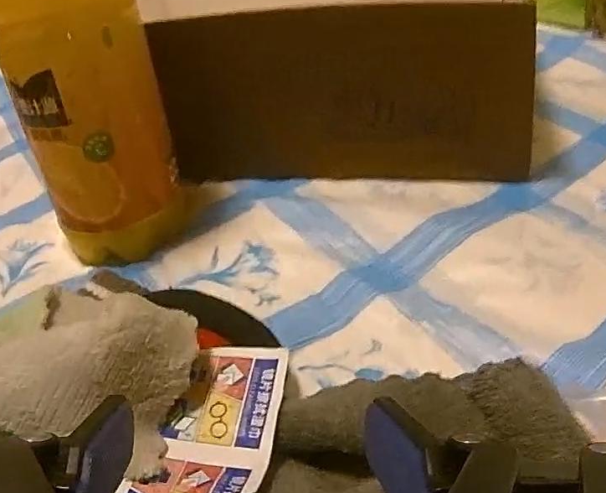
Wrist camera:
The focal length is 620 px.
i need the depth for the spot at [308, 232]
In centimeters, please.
36.9
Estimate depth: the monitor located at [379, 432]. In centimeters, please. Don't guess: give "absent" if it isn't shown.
absent
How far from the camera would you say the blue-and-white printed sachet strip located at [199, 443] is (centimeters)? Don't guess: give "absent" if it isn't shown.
22.8
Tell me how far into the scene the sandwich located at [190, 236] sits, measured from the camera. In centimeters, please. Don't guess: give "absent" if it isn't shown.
absent
